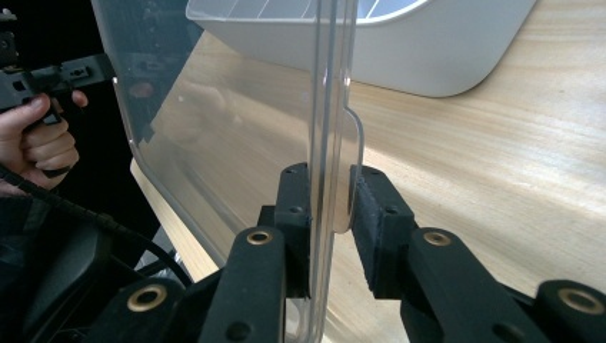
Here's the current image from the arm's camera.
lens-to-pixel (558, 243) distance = 135 millimetres
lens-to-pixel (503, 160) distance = 160 millimetres
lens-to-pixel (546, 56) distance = 165 millimetres
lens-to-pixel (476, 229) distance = 156 millimetres
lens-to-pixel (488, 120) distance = 172 millimetres
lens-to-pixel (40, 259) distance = 335 millimetres
